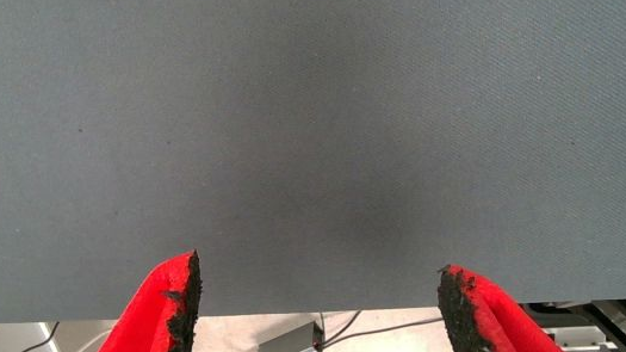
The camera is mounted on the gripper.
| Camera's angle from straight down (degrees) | 26° |
